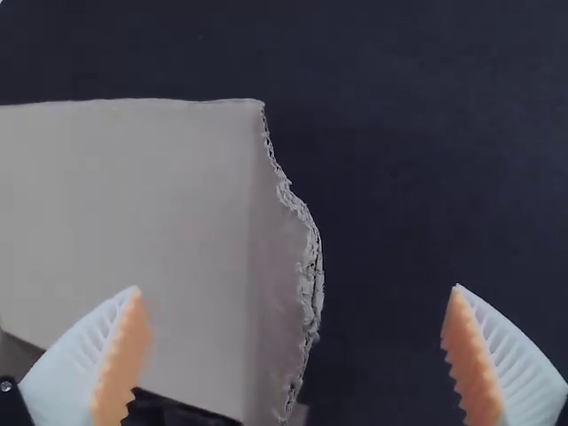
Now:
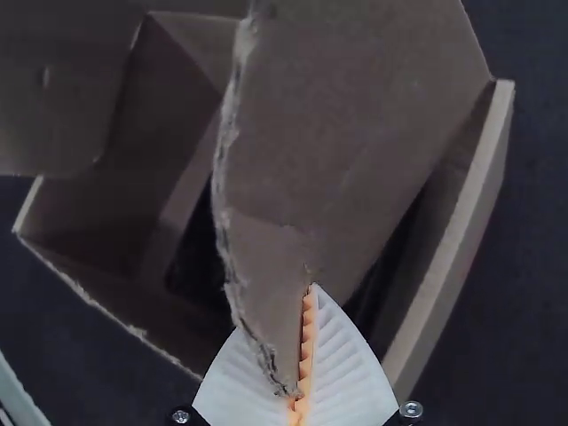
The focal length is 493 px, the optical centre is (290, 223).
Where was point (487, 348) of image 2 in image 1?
out of view
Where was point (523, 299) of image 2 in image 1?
out of view
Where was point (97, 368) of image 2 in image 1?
out of view
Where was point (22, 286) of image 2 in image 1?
out of view
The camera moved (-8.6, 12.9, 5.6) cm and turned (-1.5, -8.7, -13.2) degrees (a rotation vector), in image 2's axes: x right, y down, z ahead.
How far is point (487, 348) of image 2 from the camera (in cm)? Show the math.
In image 1: out of view, so can't triangulate
Estimated depth ≈ 19.6 cm
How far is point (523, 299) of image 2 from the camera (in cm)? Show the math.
In image 1: out of view, so can't triangulate
Estimated depth ≈ 19.7 cm
